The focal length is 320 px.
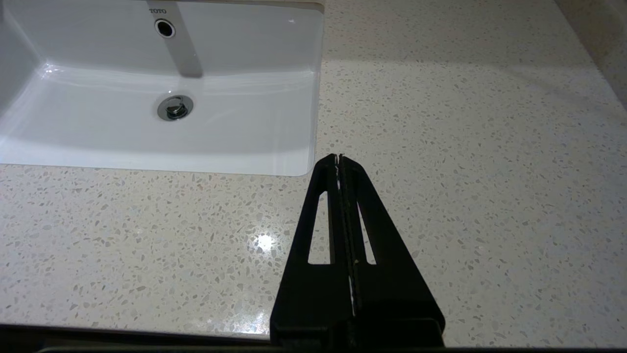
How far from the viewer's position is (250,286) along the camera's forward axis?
0.230 m

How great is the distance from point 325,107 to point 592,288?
275mm

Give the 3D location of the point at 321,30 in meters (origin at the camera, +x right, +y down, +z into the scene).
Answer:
(0.008, -0.189, 0.403)

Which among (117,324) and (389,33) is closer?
(117,324)

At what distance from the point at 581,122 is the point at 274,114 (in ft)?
1.081

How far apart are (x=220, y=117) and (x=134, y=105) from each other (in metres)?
0.116

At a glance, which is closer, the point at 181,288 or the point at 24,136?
the point at 181,288

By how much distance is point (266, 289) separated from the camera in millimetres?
228

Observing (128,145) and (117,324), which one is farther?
(128,145)

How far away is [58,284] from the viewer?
0.764ft

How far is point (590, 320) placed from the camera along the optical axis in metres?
0.214

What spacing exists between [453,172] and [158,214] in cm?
26.5

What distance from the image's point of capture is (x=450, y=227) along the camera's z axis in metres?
0.258

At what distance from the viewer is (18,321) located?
21.8 centimetres

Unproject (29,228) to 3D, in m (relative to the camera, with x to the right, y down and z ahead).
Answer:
(-0.241, 0.043, 0.263)

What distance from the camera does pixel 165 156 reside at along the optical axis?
1.103ft

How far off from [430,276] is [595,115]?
0.272m

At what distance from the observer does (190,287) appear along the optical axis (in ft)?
0.756

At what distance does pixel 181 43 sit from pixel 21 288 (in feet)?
1.070

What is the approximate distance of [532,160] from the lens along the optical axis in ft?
0.978

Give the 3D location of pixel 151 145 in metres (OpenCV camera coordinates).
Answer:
(-0.181, -0.036, 0.347)
